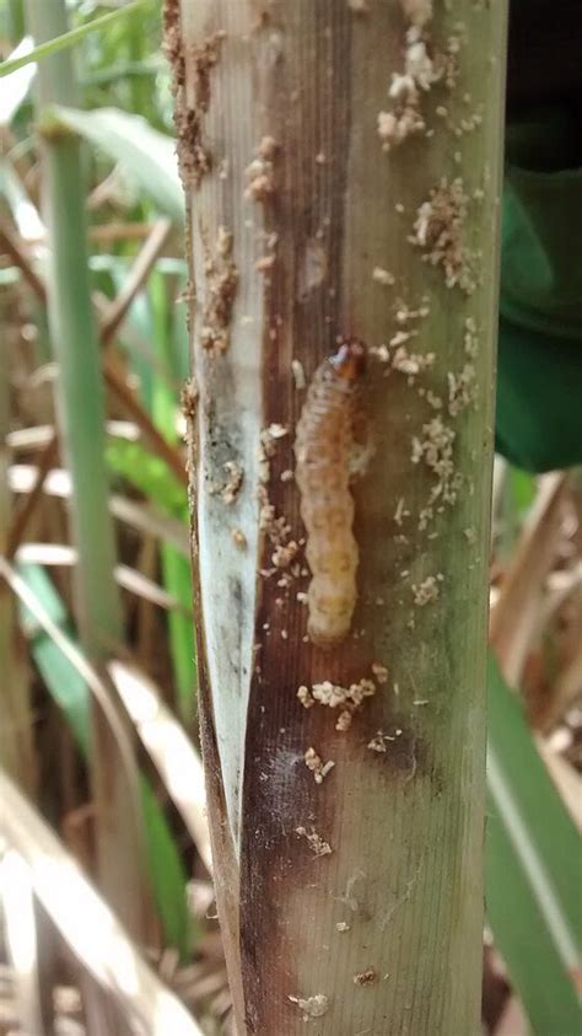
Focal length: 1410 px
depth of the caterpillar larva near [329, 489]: 4 in.
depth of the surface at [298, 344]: 4 in.
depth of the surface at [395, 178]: 4 in.
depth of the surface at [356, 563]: 4 in.
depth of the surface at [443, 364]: 4 in.
